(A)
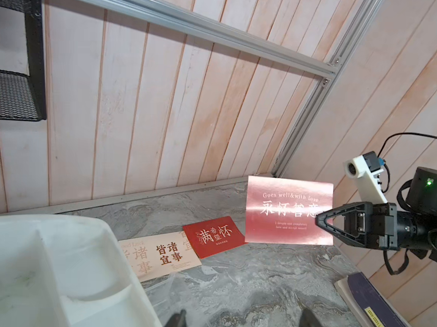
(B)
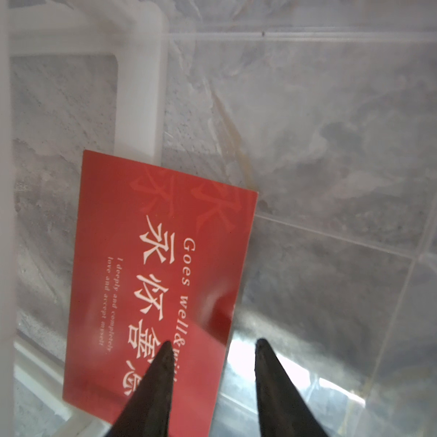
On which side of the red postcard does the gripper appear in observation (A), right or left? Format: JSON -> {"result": "left"}
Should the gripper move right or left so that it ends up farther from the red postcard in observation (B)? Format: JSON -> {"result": "right"}
